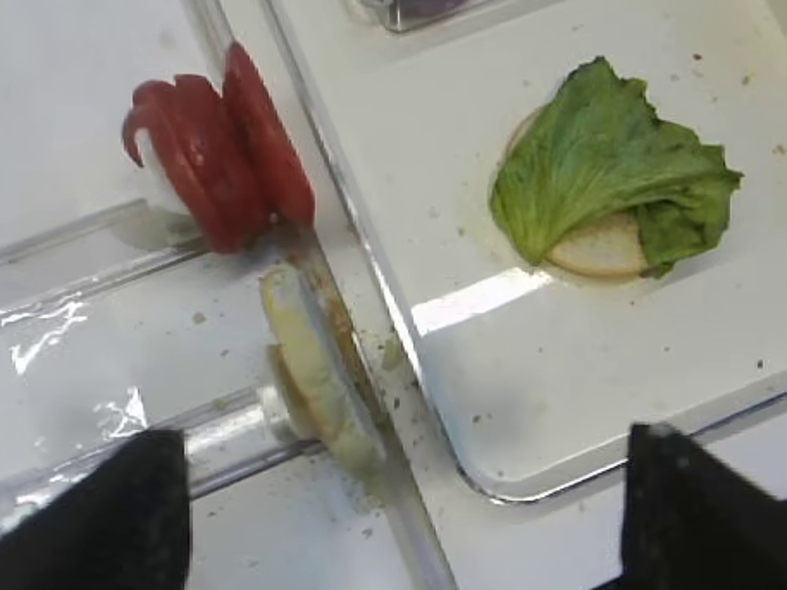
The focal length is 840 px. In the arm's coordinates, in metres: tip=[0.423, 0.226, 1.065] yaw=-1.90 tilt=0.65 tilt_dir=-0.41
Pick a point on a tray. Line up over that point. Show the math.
Tray: pixel (539, 365)
Going straight down, the gripper lands at: (367, 513)
Offset right in the image ≈ 0.078 m
Offset up in the image ≈ 0.064 m
Image right, in the arm's axes = (cos(yaw), sin(yaw)) = (cos(-1.90), sin(-1.90)) = (-0.323, -0.946)
Image up, in the arm's axes = (-sin(yaw), cos(yaw)) = (0.946, -0.323)
Move = offset right · image right + offset up · image up = 0.078 · (-0.323, -0.946) + 0.064 · (0.946, -0.323) = (0.035, -0.094) m
New position = tip + move = (0.423, 0.226) + (0.035, -0.094) = (0.458, 0.132) m
Length of the move = √(0.035² + (-0.094)²) = 0.100 m
Lined up to begin with (within 0.02 m)? 0.100 ≥ 0.02, so no
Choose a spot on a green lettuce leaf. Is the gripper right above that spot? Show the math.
Green lettuce leaf: pixel (596, 157)
Going straight down, the gripper lands at: (367, 513)
Offset right in the image ≈ 0.101 m
Offset up in the image ≈ 0.152 m
Image right, in the arm's axes = (cos(yaw), sin(yaw)) = (cos(-1.90), sin(-1.90)) = (-0.323, -0.946)
Image up, in the arm's axes = (-sin(yaw), cos(yaw)) = (0.946, -0.323)
Move = offset right · image right + offset up · image up = 0.101 · (-0.323, -0.946) + 0.152 · (0.946, -0.323) = (0.111, -0.145) m
New position = tip + move = (0.423, 0.226) + (0.111, -0.145) = (0.534, 0.081) m
Length of the move = √(0.111² + (-0.145)²) = 0.183 m
Lined up (within 0.02 m)? 0.183 ≥ 0.02, so no
